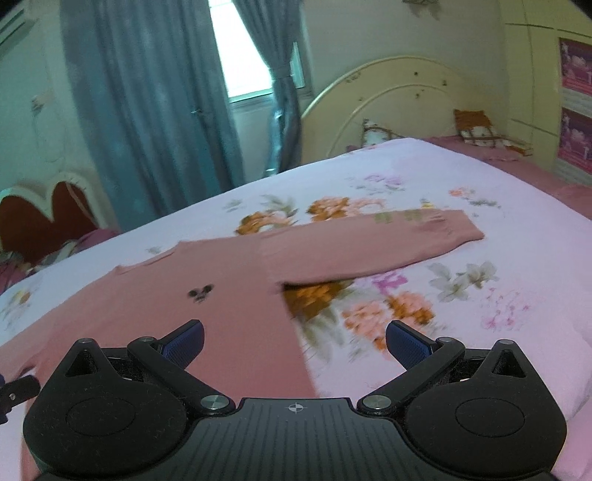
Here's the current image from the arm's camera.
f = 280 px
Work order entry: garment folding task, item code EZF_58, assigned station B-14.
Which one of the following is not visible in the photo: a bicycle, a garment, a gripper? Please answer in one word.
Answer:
Bicycle
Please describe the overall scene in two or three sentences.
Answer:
The scene is a bedroom in which a pink long-sleeved garment lies spread across a white, floral-patterned sheet. Curved headboards, blue-grey curtains and a bright window are visible in the background. Two dark gripper fingers with blue pads extend into the lower part of the view.
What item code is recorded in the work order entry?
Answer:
The recorded item code is EZF_58.
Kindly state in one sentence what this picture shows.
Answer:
The picture shows a robotic gripper positioned before a pink long-sleeved garment laid out on a bed with floral bedding.
Give the 3D distance separating the surface at (513,303) and the cream headboard at (389,107). In cm, please.
Answer:
150.6 centimetres
What distance separates the cream headboard at (389,107) from the camera, in cm?
Answer:
141.2 centimetres
